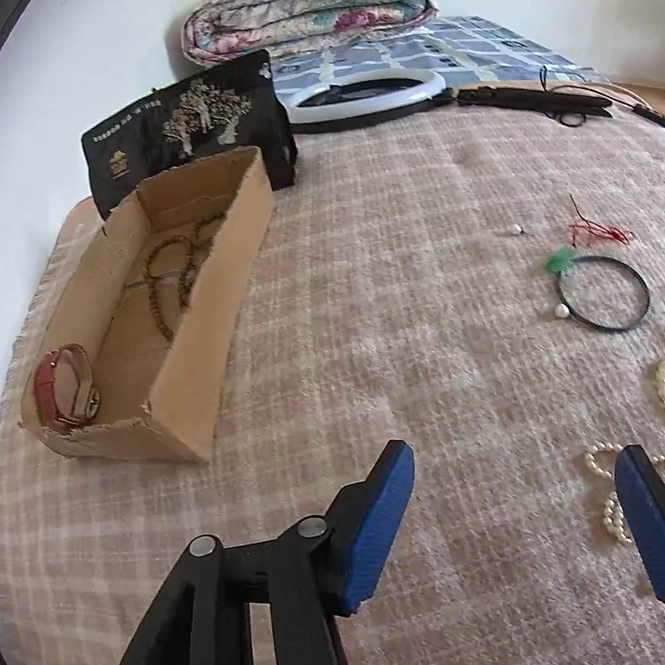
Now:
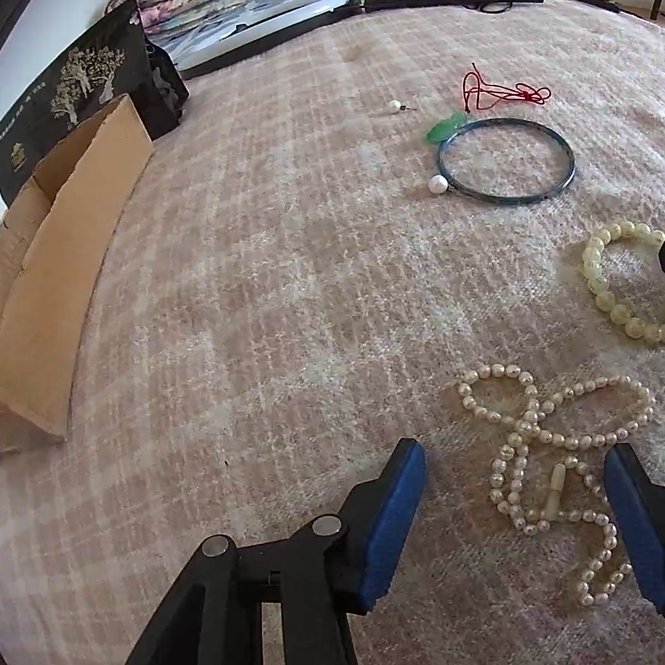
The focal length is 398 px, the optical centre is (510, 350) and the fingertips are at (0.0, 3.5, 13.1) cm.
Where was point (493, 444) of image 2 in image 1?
[604, 491]
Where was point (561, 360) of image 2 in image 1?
[644, 442]
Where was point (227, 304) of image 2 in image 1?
[403, 379]
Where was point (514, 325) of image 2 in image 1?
[616, 418]
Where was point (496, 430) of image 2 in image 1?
[606, 483]
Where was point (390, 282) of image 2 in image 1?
[536, 382]
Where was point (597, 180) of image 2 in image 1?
[664, 315]
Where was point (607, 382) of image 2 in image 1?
out of view
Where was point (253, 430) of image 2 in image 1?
[440, 476]
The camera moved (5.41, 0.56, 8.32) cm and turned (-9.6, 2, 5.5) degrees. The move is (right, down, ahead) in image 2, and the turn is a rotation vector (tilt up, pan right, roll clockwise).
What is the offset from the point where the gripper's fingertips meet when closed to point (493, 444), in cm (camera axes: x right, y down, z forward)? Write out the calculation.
Match in image 1: (604, 491)
Lens distortion: too large to triangulate
Depth ≈ 12.5 cm
Right of the camera = (x - centre x) * depth / focal length = (493 - 510) * 12.5 / 398 = -0.5 cm
Down from the camera = (y - centre y) * depth / focal length = (444 - 350) * 12.5 / 398 = 3.0 cm
Offset = (right, down, depth) - fingertips = (-0.5, 3.0, 12.5) - (0.0, 3.5, 13.1) = (-0.5, -0.5, -0.6) cm
Would closing now pinch that exact spot? yes
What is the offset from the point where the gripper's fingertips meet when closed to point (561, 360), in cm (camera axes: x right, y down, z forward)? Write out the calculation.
Match in image 1: (644, 442)
Lens distortion: too large to triangulate
Depth ≈ 13.9 cm
Right of the camera = (x - centre x) * depth / focal length = (561 - 510) * 13.9 / 398 = 1.8 cm
Down from the camera = (y - centre y) * depth / focal length = (360 - 350) * 13.9 / 398 = 0.3 cm
Offset = (right, down, depth) - fingertips = (1.8, 0.3, 13.9) - (0.0, 3.5, 13.1) = (1.8, -3.2, 0.8) cm
Would closing now pinch that exact spot? no
